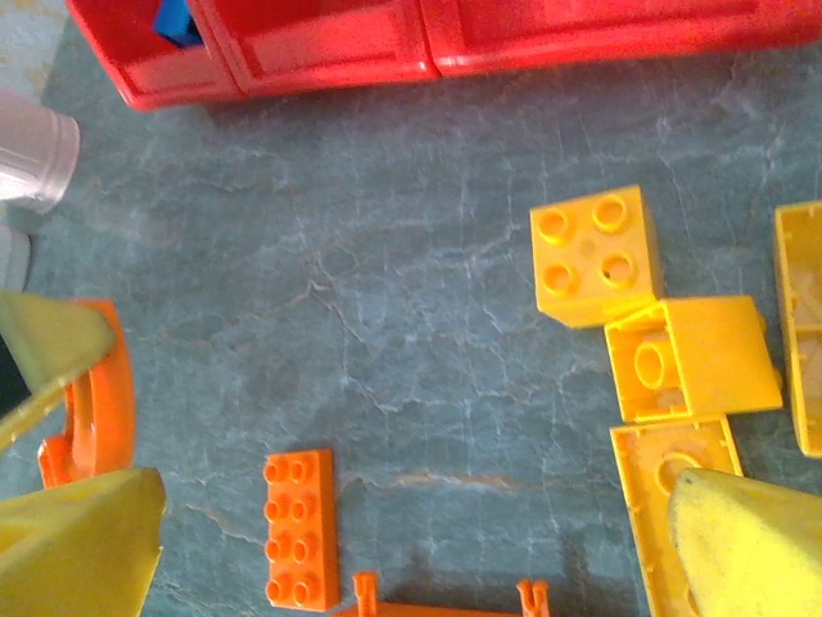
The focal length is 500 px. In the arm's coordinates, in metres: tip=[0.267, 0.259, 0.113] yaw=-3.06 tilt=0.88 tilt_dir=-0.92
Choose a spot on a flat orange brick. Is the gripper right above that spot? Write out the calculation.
Flat orange brick: pixel (298, 526)
Going straight down, the gripper lands at: (571, 465)
Gap right in the picture ~ -0.117 m
Gap up in the picture ~ -0.028 m
Picture right, in the arm's axes = (cos(yaw), sin(yaw)) = (cos(-3.06), sin(-3.06)) = (-0.997, -0.082)
Picture up, in the arm's axes = (-sin(yaw), cos(yaw)) = (0.082, -0.997)
Move = gap right * picture right + gap up * picture up = -0.117 * (-0.997, -0.082) + (-0.028) * (0.082, -0.997) = (0.114, 0.038) m
New position = tip + move = (0.267, 0.259) + (0.114, 0.038) = (0.381, 0.297) m
Length of the move = sqrt(0.114**2 + 0.038**2) = 0.120 m
Lined up (within 0.02 m)? 0.120 >= 0.02, so no
